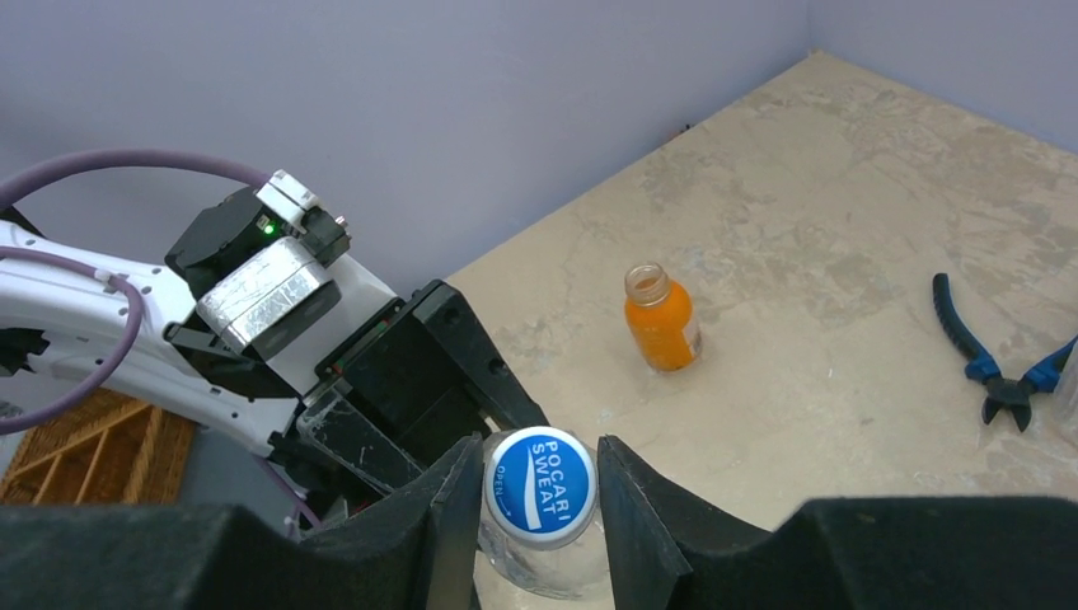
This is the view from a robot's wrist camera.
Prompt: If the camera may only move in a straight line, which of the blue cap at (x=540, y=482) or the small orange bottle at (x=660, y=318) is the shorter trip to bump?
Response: The blue cap

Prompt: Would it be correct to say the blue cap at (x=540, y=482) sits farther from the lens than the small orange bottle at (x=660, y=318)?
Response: No

